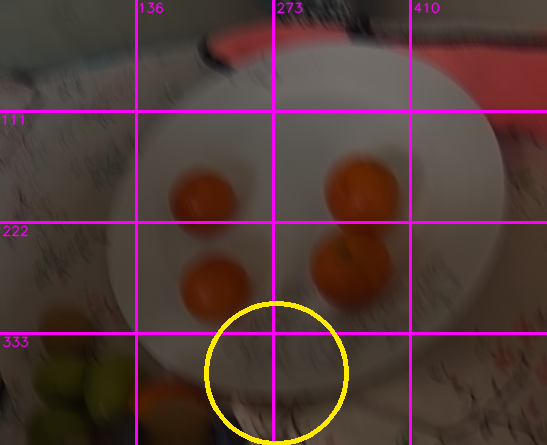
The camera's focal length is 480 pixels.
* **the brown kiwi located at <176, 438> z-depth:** 12.4 centimeters
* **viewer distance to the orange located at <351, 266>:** 18.5 centimeters
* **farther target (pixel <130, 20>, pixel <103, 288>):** pixel <130, 20>
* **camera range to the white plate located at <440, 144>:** 22.4 centimeters
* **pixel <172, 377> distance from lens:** 21.1 centimeters
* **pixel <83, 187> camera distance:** 32.6 centimeters
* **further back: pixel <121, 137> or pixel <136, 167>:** pixel <121, 137>
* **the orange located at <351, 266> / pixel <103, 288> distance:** 14.5 centimeters
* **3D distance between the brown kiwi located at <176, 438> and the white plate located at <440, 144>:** 17.7 centimeters
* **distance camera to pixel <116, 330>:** 23.6 centimeters
